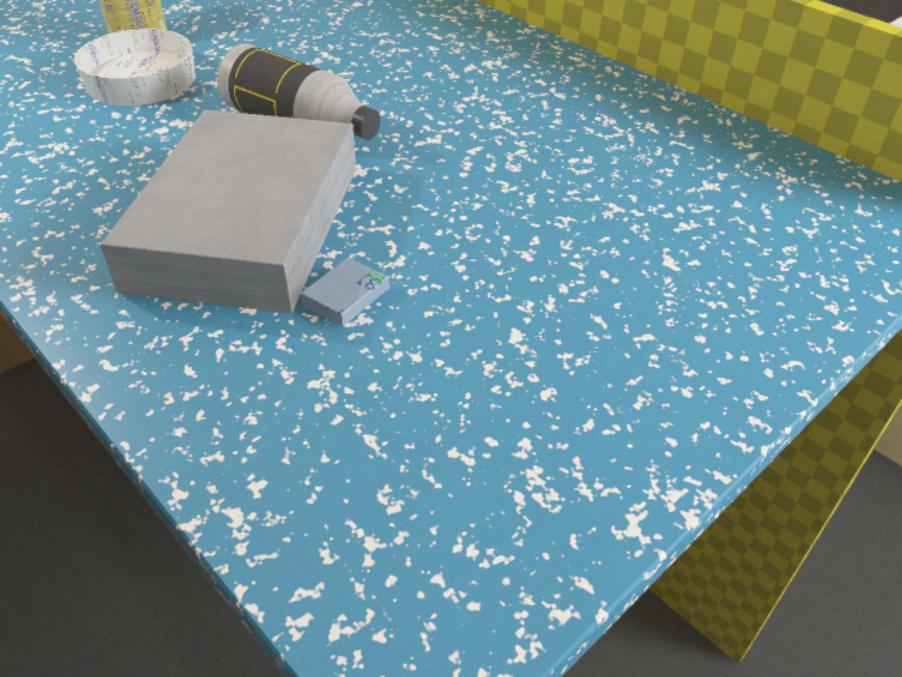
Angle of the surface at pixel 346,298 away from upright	89 degrees
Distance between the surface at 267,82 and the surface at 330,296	283mm
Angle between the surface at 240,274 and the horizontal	90 degrees
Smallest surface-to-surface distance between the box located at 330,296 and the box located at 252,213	4mm
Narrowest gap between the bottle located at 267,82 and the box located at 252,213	14mm
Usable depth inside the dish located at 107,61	26mm
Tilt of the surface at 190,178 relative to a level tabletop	0 degrees
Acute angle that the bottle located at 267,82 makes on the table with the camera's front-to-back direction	57 degrees
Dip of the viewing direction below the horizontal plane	44 degrees
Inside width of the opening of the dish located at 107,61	119mm
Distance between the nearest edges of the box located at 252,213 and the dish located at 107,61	131mm
